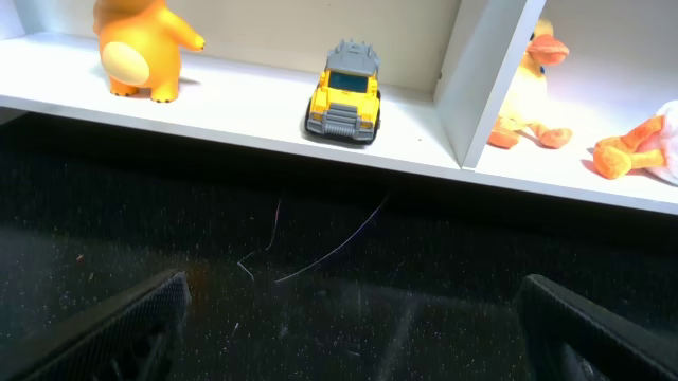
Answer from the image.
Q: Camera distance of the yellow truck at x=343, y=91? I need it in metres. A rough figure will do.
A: Approximately 0.28 m.
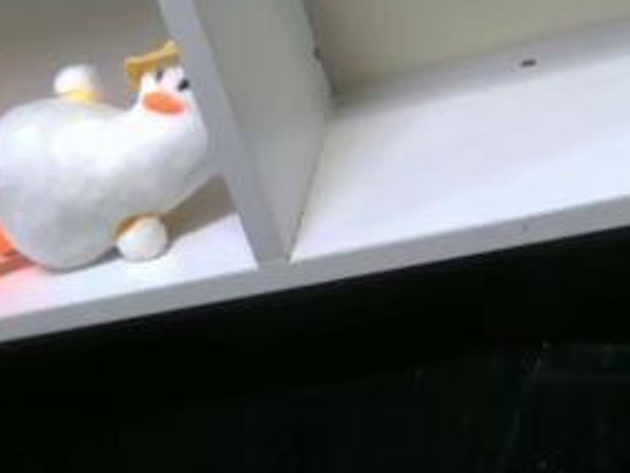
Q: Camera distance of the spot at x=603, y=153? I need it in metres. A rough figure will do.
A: Approximately 0.32 m.
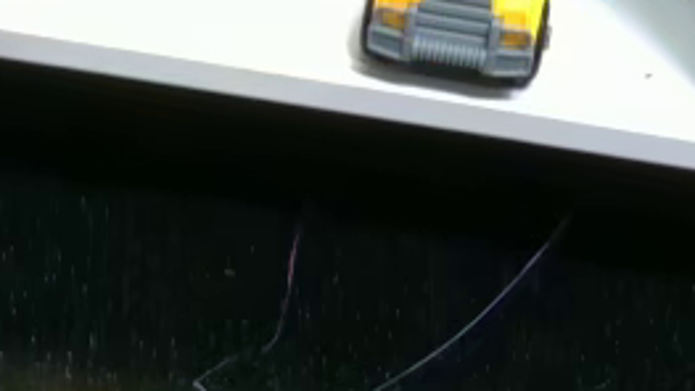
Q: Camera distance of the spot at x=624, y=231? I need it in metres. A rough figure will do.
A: Approximately 0.39 m.
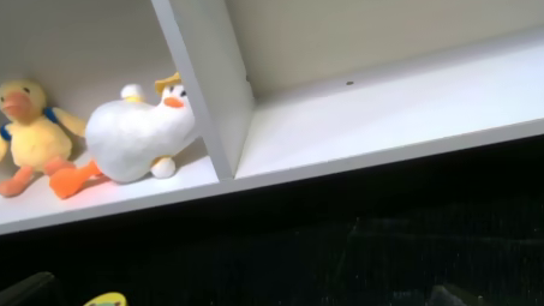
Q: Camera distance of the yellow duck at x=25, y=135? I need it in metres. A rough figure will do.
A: Approximately 0.43 m.
